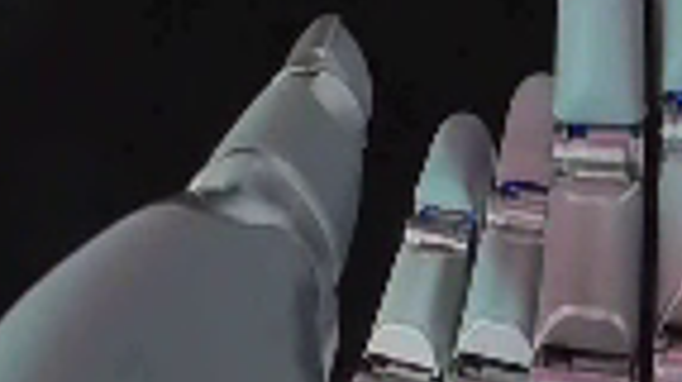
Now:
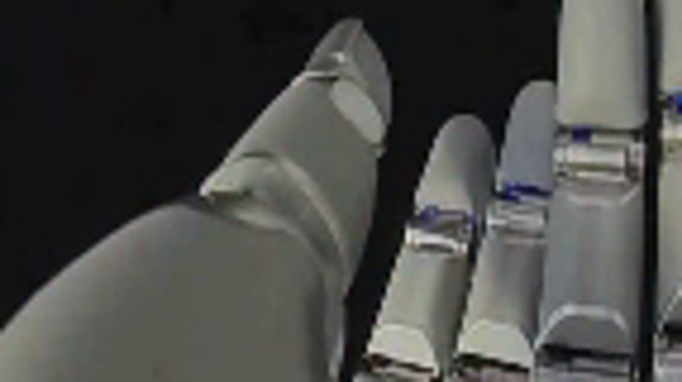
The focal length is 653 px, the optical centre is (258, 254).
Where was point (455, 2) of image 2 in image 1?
[472, 18]
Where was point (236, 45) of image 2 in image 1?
[254, 65]
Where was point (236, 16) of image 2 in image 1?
[253, 37]
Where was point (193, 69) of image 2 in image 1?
[212, 90]
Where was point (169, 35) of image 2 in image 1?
[187, 57]
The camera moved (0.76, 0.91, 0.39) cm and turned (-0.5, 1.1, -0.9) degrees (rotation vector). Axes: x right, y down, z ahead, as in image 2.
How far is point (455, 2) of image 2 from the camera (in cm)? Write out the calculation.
Match in image 1: (472, 18)
Lens distortion: too large to triangulate
Estimated depth ~ 55.4 cm
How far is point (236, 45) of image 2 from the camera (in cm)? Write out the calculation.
Match in image 1: (254, 65)
Lens distortion: too large to triangulate
Estimated depth ~ 61.1 cm
